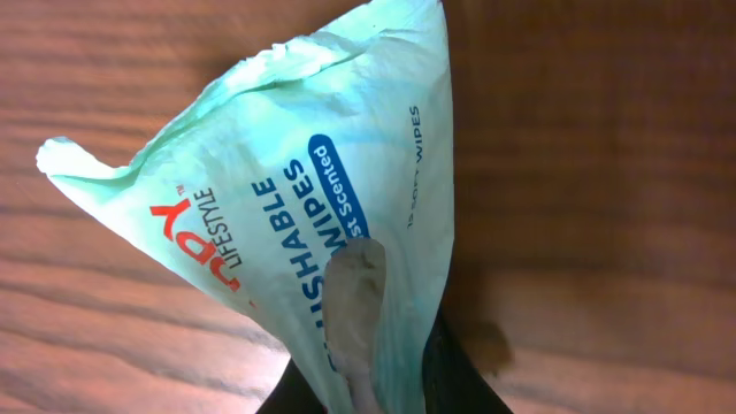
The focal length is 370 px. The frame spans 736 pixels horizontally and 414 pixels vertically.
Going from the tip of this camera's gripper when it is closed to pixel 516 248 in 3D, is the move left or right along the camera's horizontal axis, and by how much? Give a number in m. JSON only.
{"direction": "right", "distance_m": 0.042}

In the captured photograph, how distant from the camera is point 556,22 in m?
0.098

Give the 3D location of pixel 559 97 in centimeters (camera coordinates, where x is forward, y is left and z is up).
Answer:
(9.9, -5.2, 2.9)

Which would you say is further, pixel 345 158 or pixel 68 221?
pixel 68 221

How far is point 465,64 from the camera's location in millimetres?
100

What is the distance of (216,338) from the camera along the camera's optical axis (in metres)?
0.111

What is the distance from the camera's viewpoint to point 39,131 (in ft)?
0.363

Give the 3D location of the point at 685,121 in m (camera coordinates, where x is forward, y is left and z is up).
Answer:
(0.097, -0.085, 0.022)

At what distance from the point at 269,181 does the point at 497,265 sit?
2.69 inches

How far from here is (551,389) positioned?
105mm

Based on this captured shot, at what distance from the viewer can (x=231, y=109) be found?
0.070 m

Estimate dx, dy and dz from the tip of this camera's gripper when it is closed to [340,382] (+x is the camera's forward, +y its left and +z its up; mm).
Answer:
(-34, 4, 6)

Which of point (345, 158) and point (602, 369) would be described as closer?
point (345, 158)

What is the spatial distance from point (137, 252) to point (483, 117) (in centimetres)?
10.8

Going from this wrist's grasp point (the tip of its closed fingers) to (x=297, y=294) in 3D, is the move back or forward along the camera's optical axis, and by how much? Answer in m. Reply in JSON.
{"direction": "back", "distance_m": 0.028}

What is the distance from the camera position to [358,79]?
0.240 ft

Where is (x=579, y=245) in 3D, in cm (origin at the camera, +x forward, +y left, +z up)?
(10.2, -5.9, -1.1)

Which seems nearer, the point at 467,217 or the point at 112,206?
the point at 112,206

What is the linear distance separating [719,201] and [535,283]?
52mm

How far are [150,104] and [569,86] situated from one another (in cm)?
11.7

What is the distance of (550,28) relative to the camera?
0.098 metres

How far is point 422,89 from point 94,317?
0.118m

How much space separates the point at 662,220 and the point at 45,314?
183 millimetres

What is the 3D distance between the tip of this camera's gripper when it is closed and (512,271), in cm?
4.5

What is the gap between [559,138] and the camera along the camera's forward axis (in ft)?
0.328
